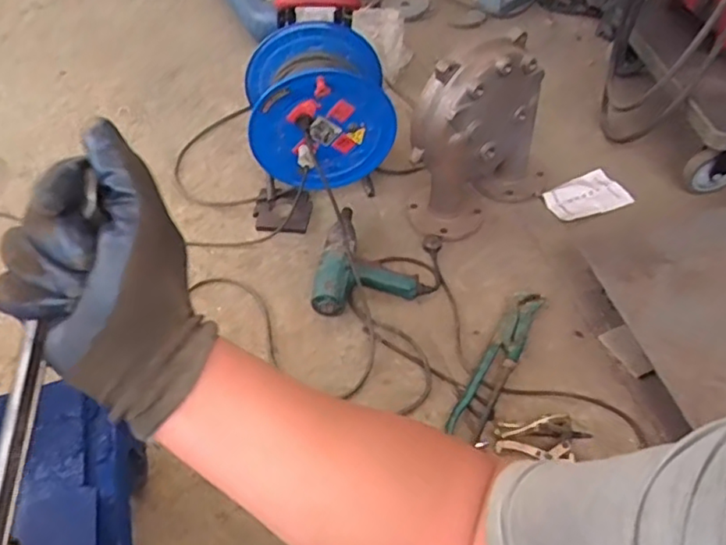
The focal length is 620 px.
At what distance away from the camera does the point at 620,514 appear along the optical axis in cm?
30.2

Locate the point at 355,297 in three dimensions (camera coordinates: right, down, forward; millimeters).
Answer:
(-14, 48, 1204)

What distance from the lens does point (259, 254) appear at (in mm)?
1334

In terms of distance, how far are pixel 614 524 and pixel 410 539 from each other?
4.83 inches

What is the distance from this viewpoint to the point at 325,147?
1.308 meters

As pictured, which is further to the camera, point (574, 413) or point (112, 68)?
point (112, 68)

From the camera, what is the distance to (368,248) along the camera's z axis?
4.605 feet

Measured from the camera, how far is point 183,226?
1.393m

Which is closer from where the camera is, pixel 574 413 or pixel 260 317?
pixel 574 413

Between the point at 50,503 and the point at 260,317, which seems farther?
the point at 260,317

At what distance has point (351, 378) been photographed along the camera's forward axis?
3.716 ft

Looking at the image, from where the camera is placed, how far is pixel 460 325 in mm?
1205

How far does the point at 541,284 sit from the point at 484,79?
42.3cm

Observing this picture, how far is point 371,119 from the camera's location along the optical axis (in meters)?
1.276

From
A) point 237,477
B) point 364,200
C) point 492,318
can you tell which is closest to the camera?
point 237,477

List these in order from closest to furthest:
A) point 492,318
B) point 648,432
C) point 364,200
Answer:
1. point 648,432
2. point 492,318
3. point 364,200

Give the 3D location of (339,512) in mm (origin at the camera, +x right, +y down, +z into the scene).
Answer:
(-14, 142, 366)

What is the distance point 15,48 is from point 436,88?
54.14 inches

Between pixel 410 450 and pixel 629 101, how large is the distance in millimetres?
1448

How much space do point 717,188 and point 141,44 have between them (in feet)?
5.398

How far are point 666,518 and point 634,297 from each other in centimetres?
88.7

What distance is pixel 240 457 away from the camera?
0.358 metres

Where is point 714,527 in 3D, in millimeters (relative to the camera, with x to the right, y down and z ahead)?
(150, 109, 265)
